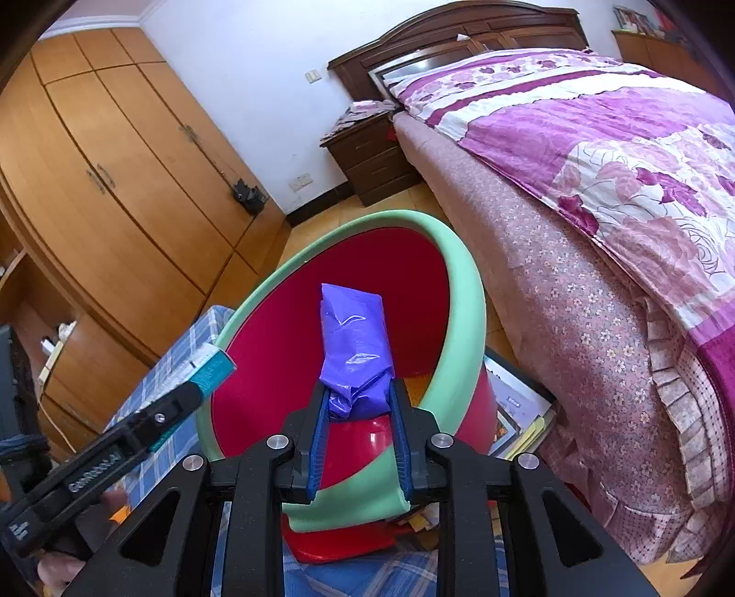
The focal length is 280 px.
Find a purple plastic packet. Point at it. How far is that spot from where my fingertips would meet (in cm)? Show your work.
Where the fingertips would meet: pixel (363, 392), depth ~ 12.9 cm
Purple plastic packet: pixel (356, 349), depth ~ 12.7 cm
Forward = object depth - fingertip depth = 12.7 - 12.9 = -0.2 cm
Right of the fingertips ~ -0.3 cm
Down from the fingertips ~ -2.1 cm
Total distance = sqrt(forward**2 + right**2 + down**2) = sqrt((-0.2)**2 + (-0.3)**2 + (-2.1)**2) = 2.1 cm
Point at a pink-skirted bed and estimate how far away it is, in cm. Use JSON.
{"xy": [597, 257], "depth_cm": 22.6}
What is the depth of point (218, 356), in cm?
17.1
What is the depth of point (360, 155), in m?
1.50
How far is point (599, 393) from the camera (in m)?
0.18
